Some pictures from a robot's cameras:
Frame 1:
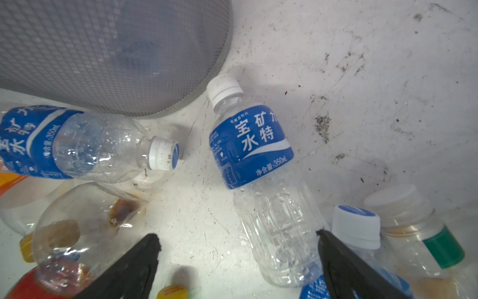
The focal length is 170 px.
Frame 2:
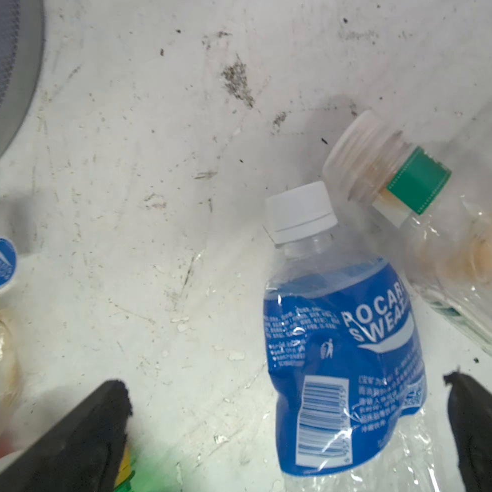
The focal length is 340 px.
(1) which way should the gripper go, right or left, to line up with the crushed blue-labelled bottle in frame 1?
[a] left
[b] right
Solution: [a] left
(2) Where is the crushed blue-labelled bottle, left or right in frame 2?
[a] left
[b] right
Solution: [b] right
